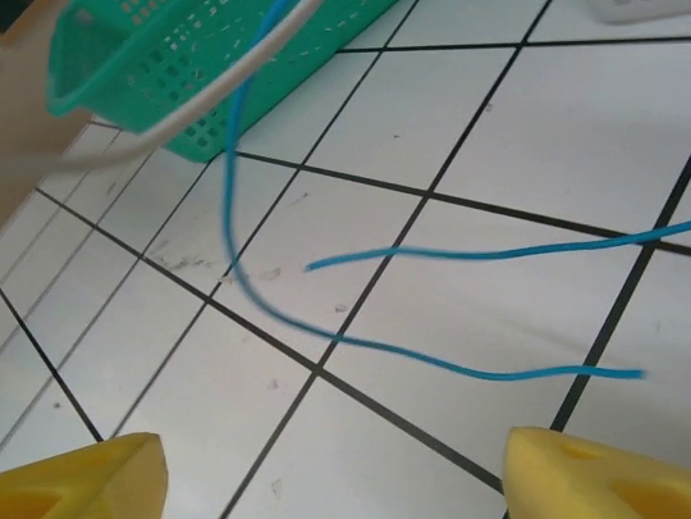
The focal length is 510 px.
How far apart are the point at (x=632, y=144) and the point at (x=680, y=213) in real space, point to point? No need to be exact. 39mm
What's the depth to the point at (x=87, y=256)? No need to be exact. 408mm
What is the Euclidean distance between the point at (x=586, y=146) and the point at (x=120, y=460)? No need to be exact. 213mm
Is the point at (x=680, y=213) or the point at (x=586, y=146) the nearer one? the point at (x=680, y=213)
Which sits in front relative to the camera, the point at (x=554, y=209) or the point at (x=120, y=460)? the point at (x=120, y=460)
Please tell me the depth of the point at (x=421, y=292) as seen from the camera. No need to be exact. 222mm
